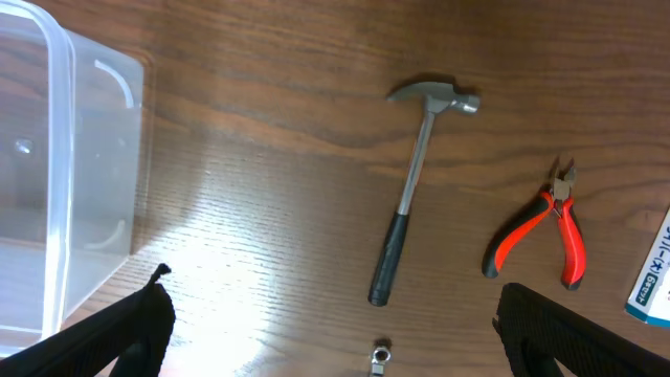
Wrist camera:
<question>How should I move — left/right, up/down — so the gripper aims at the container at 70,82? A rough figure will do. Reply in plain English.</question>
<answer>Jog 0.13 m to the left and 0.05 m up.</answer>
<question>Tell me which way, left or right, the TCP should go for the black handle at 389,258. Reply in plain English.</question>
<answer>From what I can see, right.</answer>
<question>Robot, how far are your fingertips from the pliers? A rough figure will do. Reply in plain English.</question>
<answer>Close to 0.25 m.</answer>
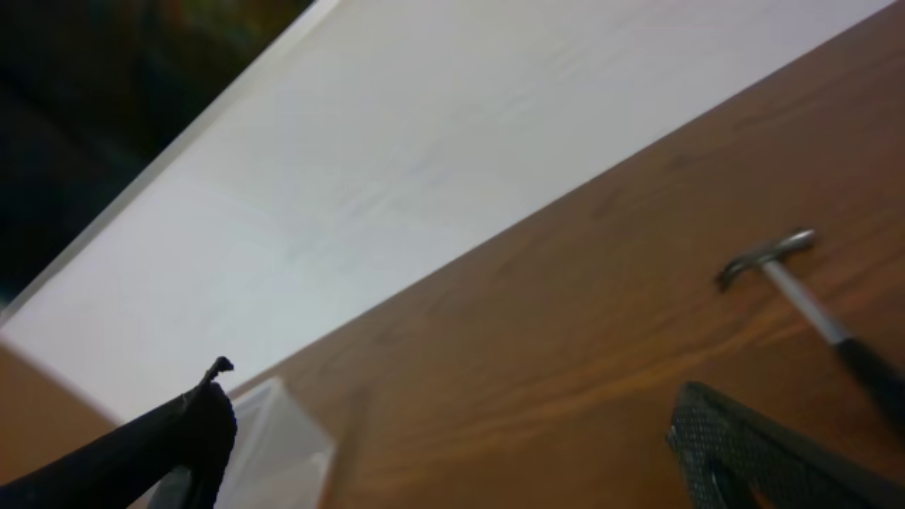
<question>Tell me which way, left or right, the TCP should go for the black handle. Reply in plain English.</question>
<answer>From what I can see, right.</answer>
